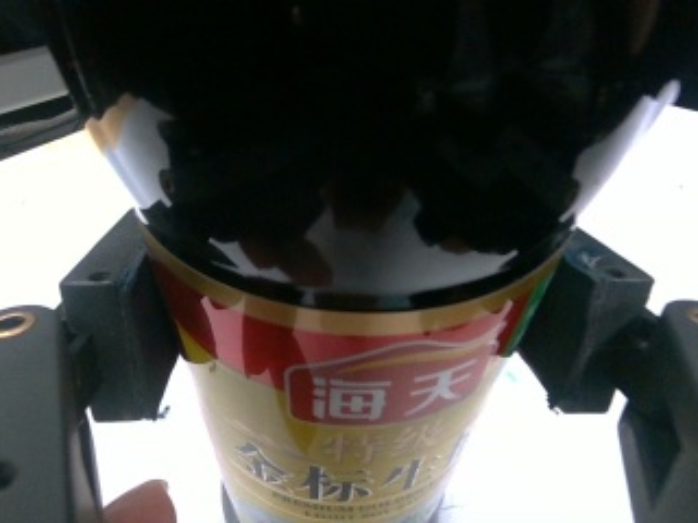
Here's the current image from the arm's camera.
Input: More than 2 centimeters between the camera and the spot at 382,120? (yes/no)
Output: Yes.
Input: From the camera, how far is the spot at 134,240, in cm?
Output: 9 centimeters.
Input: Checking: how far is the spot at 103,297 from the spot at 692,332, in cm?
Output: 9 centimeters.
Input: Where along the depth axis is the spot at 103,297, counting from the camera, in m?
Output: 0.07 meters.
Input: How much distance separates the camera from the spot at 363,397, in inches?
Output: 3 inches.
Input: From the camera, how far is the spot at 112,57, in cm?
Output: 5 centimeters.
